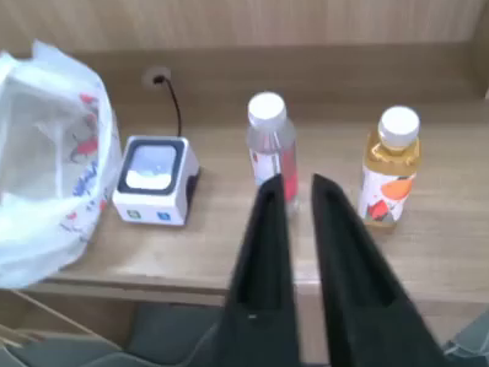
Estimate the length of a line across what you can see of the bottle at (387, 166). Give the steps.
Real span ≈ 5.5 cm
Edge pixels: (364, 163), (415, 170)
Span in pixels = √((415 − 364)² + (170 − 163)²) = 51 px
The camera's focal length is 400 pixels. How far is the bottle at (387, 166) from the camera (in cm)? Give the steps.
Distance = focal length × real span ÷ span in pixels = 400 × 5.5 ÷ 51 = 43.1 cm
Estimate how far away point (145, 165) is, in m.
0.569
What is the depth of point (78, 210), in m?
0.524
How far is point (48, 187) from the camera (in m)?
0.619
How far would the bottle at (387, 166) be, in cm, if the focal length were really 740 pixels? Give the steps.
Distance = focal length × real span ÷ span in pixels = 740 × 5.5 ÷ 51 = 79.8 cm
